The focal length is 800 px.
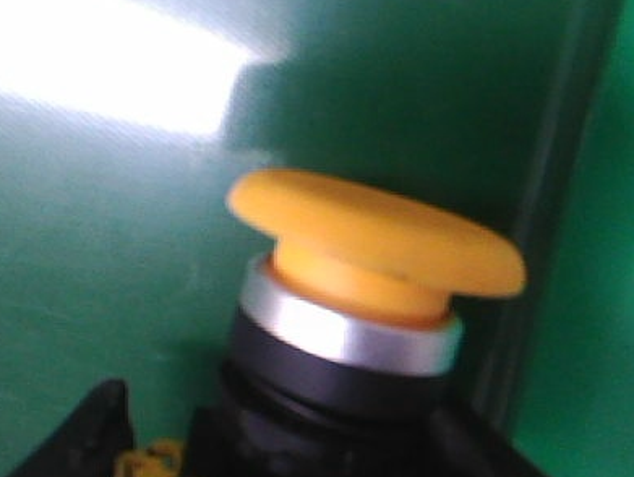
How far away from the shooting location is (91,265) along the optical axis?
0.479 ft

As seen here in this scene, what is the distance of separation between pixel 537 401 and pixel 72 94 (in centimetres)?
14.6

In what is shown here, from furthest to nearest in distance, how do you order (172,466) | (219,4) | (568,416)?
1. (568,416)
2. (219,4)
3. (172,466)

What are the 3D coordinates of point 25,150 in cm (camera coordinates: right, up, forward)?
(-5.3, 1.6, 14.3)

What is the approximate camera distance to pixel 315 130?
0.466 feet

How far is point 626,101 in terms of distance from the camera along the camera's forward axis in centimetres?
20.9

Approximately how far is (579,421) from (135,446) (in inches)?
6.20

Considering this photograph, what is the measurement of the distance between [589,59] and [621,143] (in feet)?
0.240

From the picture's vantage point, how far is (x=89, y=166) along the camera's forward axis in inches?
5.65

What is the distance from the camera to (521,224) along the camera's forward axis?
5.74 inches

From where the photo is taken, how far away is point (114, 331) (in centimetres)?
14.8

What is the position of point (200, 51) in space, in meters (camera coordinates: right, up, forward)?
(-0.021, 0.033, 0.140)

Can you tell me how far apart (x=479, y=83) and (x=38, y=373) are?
9.7cm

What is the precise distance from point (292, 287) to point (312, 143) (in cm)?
4.8

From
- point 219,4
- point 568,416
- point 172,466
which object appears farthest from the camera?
point 568,416

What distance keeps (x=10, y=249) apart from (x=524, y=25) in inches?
3.95

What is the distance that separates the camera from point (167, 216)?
0.474 feet

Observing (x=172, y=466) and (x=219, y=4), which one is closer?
(x=172, y=466)

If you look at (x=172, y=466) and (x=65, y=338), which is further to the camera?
(x=65, y=338)

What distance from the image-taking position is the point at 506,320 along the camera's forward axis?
0.488ft

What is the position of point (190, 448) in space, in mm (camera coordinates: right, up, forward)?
(-16, -26, 100)

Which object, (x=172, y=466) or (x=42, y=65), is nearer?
(x=172, y=466)

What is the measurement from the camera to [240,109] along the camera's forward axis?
0.465ft
